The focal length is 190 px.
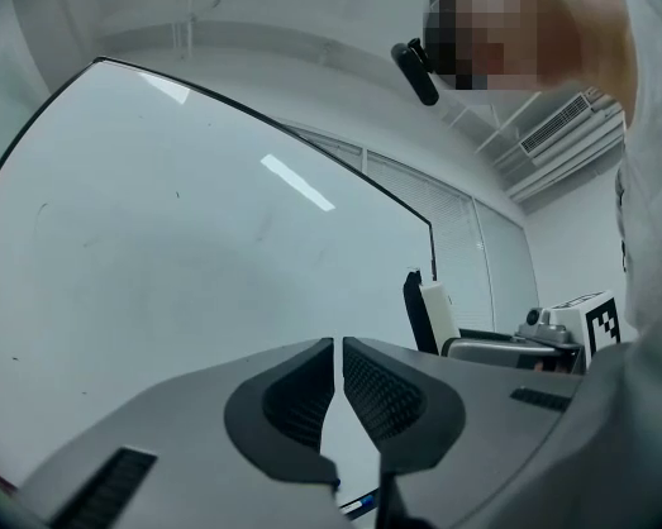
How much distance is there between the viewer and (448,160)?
1.481m

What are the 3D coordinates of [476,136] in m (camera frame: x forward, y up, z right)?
(1.708, 1.575, 1.817)

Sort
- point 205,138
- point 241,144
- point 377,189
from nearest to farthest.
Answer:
point 205,138 < point 241,144 < point 377,189

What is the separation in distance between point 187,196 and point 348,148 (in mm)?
1131

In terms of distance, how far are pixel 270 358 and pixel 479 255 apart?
5.534ft

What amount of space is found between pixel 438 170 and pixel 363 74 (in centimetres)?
127.0

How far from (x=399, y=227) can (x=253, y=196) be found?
0.452m

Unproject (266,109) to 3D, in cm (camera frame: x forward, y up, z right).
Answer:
(100.6, 102.1, -44.1)

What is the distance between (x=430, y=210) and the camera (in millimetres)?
1233

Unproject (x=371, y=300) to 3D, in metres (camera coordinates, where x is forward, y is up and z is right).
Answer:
(0.458, -0.089, 0.098)

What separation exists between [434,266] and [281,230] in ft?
1.979

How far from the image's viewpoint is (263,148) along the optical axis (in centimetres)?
35.9

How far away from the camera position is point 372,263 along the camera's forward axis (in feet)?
1.589

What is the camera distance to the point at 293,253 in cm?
36.2

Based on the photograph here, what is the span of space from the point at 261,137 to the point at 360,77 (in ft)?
6.362

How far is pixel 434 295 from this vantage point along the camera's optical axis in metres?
0.141

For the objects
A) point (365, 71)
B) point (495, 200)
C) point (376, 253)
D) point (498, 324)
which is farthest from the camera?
point (495, 200)

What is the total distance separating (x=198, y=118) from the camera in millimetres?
278

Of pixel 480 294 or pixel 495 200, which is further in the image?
pixel 495 200

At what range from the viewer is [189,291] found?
0.819 feet

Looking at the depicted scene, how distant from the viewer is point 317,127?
1.082 metres

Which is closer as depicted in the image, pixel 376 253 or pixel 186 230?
pixel 186 230
